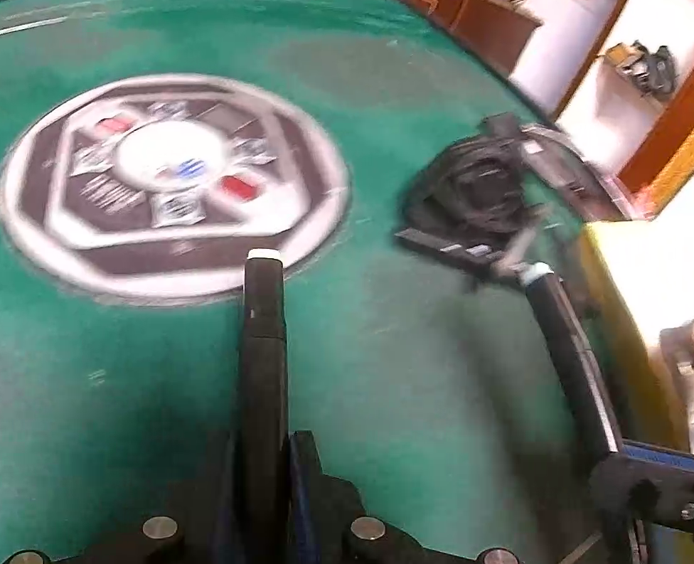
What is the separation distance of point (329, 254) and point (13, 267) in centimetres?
14.8

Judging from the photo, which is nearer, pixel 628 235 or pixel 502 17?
pixel 628 235

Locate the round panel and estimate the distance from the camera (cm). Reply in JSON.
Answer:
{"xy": [172, 188], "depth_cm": 20.4}

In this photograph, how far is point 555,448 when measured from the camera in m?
0.190

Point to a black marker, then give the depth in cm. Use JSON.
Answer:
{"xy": [262, 408], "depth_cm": 11.5}

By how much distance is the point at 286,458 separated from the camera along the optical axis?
11.0 centimetres

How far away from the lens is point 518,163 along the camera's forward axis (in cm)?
20.6

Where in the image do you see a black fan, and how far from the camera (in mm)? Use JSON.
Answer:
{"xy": [474, 188], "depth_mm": 211}

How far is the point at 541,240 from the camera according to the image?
29.0 cm

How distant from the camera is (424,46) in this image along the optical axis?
0.470 m

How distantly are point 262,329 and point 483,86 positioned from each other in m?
0.437

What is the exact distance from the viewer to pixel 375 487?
15.1 cm

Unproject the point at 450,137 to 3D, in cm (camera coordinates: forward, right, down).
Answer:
(33.2, 8.6, -11.5)

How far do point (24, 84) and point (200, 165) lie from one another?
0.556ft

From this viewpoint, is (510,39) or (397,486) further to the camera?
(510,39)

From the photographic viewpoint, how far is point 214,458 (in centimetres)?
9.6

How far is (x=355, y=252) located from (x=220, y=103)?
0.141 metres

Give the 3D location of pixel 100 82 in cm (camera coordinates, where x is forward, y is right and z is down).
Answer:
(24.8, -16.3, -14.6)

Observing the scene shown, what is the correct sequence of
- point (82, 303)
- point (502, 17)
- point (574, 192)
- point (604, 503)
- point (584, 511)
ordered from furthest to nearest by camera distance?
1. point (502, 17)
2. point (574, 192)
3. point (584, 511)
4. point (82, 303)
5. point (604, 503)

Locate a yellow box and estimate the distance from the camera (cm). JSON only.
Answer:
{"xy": [620, 294], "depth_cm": 23.4}

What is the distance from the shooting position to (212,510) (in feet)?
0.254
